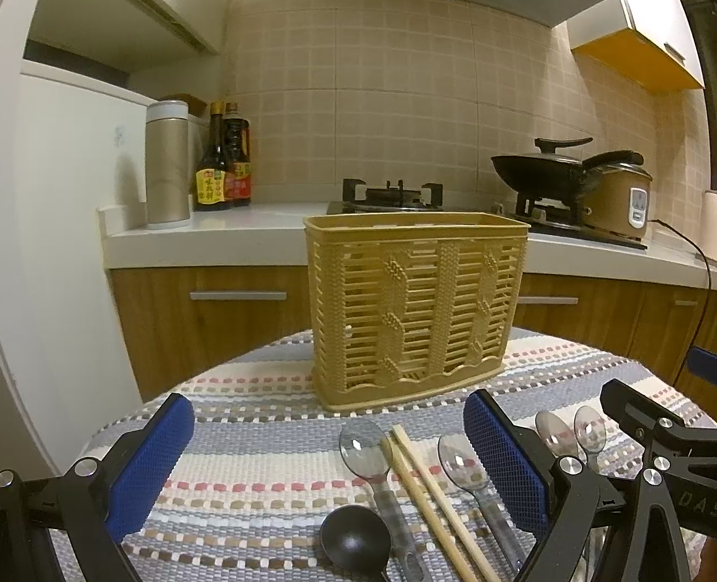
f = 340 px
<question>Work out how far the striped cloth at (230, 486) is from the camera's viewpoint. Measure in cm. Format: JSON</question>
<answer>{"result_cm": 18.2}</answer>
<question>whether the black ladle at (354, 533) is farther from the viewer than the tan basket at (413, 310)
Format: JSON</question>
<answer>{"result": false}</answer>
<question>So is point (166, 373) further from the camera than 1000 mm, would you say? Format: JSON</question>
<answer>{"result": false}</answer>
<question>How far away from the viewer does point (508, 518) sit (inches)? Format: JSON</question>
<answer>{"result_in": 6.2}</answer>
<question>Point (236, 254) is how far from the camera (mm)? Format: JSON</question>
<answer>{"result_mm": 429}</answer>
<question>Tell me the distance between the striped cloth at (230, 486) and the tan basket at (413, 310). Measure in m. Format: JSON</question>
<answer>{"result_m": 0.179}</answer>
